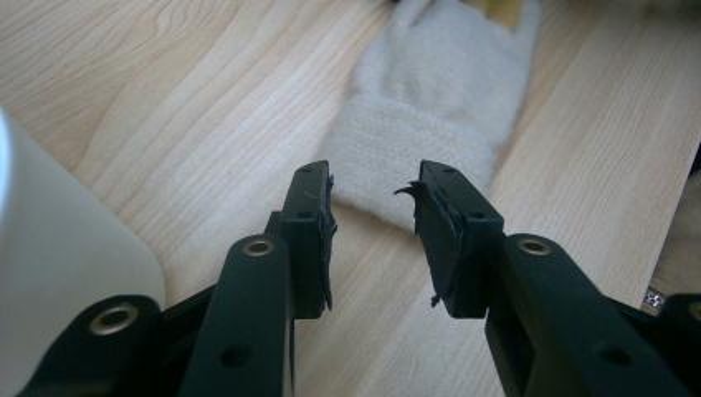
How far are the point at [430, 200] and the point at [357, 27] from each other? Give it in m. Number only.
0.155
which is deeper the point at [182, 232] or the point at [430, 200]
point at [182, 232]
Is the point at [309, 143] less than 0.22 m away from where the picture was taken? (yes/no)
yes
